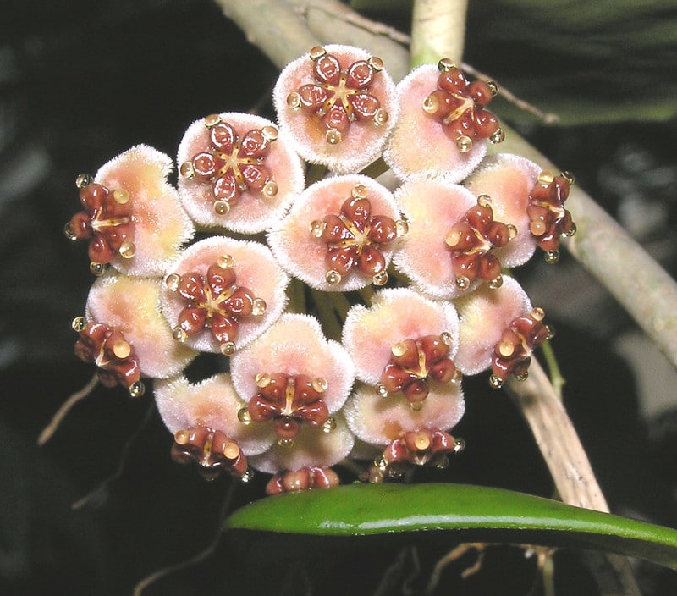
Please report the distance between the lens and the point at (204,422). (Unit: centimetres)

Close to 15.2 cm.

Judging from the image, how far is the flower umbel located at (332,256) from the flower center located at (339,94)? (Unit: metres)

Close to 0.018 m.

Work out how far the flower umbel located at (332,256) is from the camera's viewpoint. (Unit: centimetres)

Roughly 13.8 cm.

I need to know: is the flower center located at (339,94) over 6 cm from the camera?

yep

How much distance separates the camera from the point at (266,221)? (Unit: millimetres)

Roughly 142 mm.

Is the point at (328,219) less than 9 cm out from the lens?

nope

